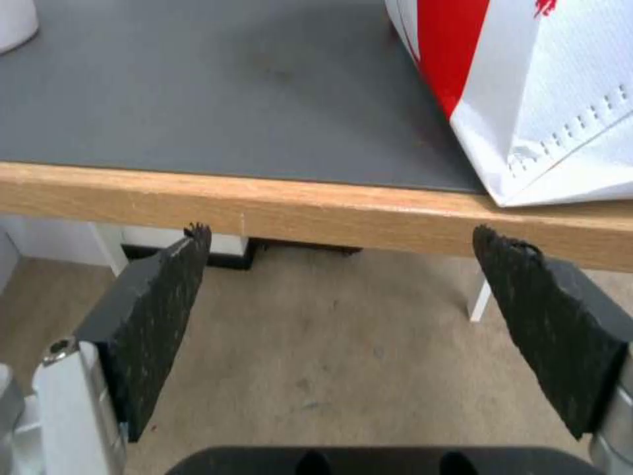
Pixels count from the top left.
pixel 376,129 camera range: 0.227 m
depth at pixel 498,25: 0.143 m
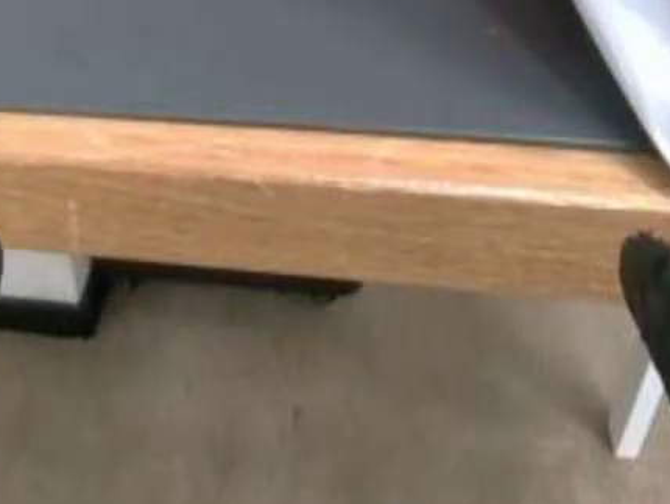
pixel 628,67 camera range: 0.176 m
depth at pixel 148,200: 0.191 m
